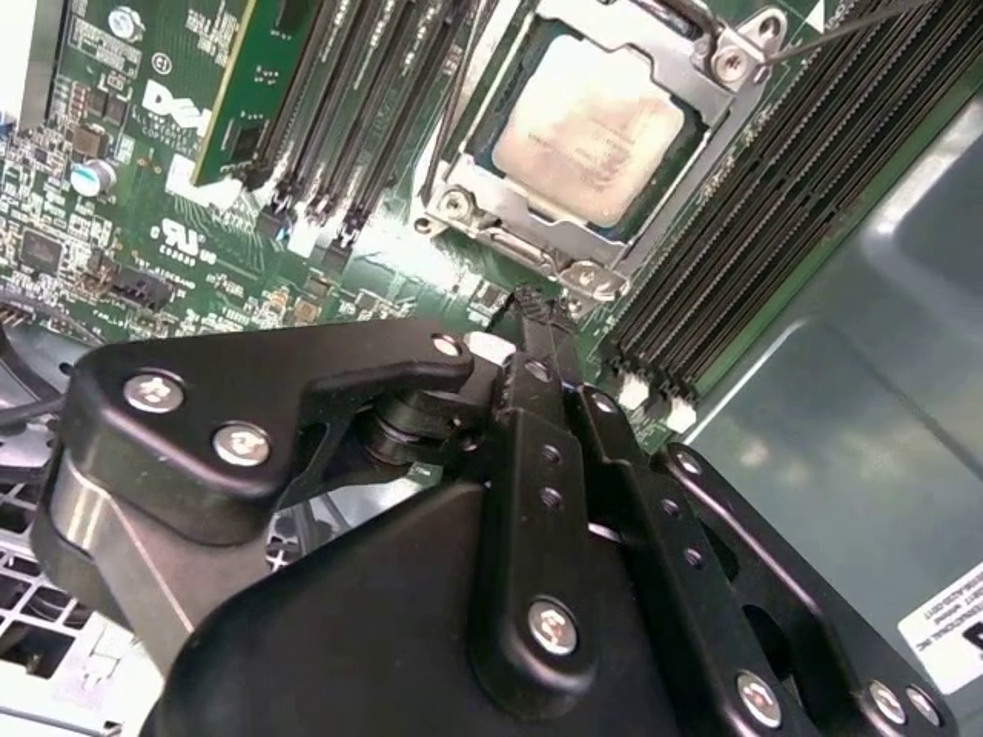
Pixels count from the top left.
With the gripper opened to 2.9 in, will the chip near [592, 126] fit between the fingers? Yes.
